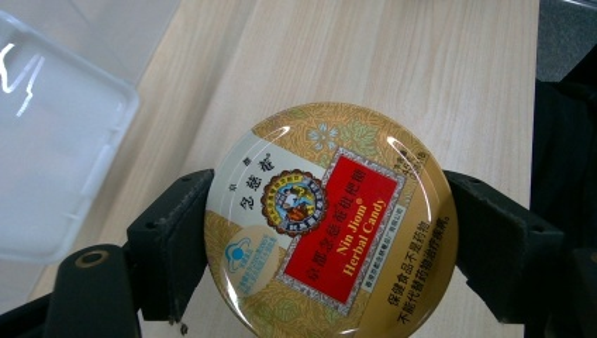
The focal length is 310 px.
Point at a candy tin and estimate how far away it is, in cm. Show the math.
Pixel: (332, 223)
Endpoints: (206, 219), (456, 219)
Size in the image = 456 - 206 = 250 px
Real size ≈ 6.6 cm
Distance from the camera = focal length × real size / size in the image = 310 × 6.6 / 250 = 8.2 cm
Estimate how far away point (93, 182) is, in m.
0.109
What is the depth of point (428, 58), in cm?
19.7
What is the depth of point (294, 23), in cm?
20.0
